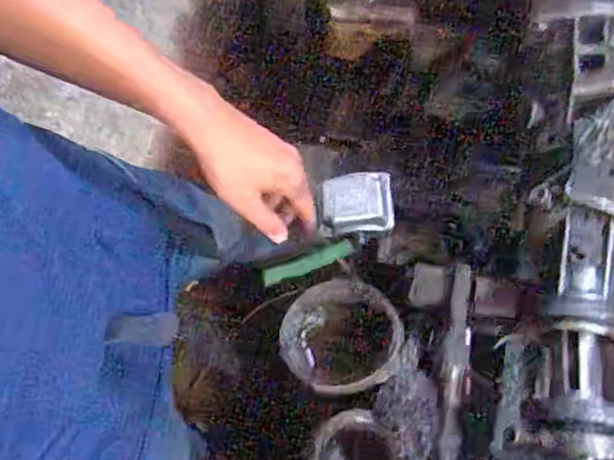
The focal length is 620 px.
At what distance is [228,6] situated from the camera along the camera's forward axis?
2.977 feet

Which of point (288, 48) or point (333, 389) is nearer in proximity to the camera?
point (333, 389)

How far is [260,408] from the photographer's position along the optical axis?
0.648 metres

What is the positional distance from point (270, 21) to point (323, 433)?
0.586m

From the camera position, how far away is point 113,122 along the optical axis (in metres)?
0.691

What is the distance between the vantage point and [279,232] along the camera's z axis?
0.532 metres

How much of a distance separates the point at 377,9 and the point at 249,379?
51.7 cm

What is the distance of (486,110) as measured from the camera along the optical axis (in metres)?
0.731

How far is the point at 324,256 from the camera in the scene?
2.348 feet

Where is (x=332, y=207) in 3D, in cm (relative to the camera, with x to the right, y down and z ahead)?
(3.0, -2.5, 71.0)

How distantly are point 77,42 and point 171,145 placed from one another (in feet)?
1.011

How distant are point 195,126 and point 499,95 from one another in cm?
40.7

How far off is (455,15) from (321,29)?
195mm

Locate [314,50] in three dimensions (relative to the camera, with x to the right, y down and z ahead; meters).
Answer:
(0.011, -0.260, 0.895)

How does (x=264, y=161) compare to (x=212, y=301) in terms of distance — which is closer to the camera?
(x=264, y=161)

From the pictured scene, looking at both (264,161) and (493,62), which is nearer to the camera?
(264,161)

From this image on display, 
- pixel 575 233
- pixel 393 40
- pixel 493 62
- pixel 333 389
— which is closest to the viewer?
pixel 575 233

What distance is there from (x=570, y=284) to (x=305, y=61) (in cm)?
51.1

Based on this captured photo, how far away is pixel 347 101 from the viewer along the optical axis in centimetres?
90.2

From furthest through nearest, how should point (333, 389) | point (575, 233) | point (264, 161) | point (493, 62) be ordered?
point (493, 62) > point (333, 389) > point (575, 233) > point (264, 161)

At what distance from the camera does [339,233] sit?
72.2 centimetres

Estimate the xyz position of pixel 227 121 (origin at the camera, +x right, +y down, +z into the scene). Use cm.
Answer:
(-6.0, -8.2, 46.9)

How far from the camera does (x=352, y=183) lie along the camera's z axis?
2.319 ft
